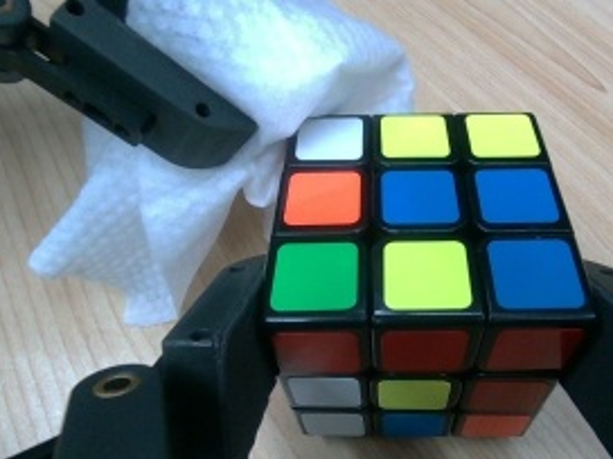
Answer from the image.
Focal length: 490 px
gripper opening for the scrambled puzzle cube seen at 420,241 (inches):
1.9
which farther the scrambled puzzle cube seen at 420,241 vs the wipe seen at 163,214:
wipe
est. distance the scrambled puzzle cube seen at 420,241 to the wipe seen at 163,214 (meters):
0.068
